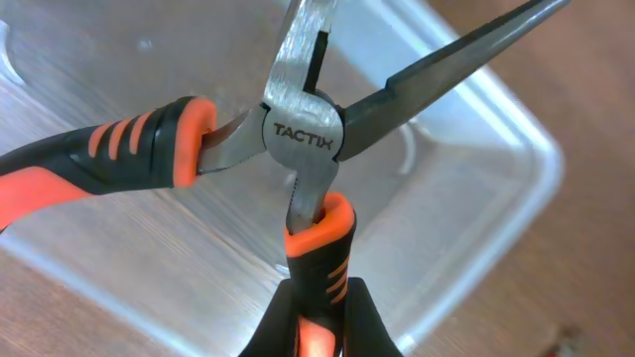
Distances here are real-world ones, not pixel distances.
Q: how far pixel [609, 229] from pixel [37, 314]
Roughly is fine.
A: Around 0.47 m.
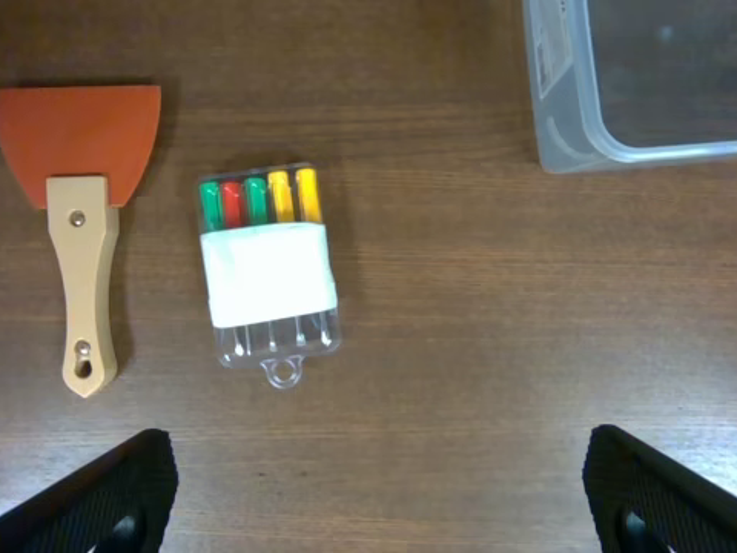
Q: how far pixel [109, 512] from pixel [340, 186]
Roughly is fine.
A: Around 0.25 m.
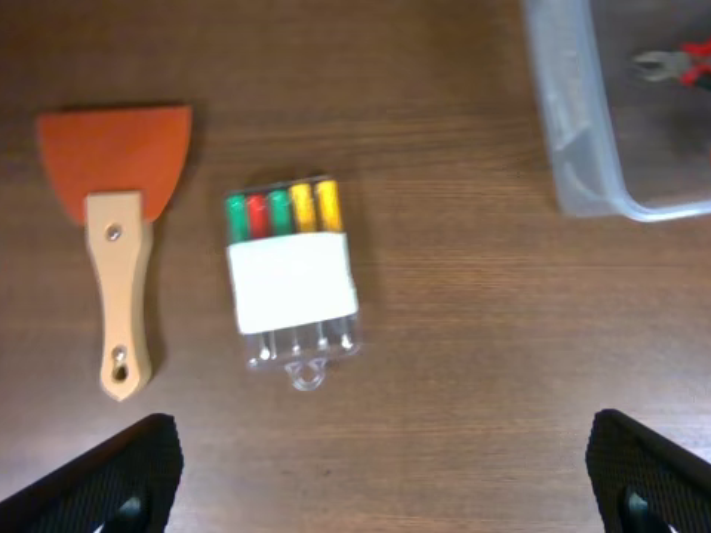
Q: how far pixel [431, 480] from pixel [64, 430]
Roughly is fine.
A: Around 0.24 m.
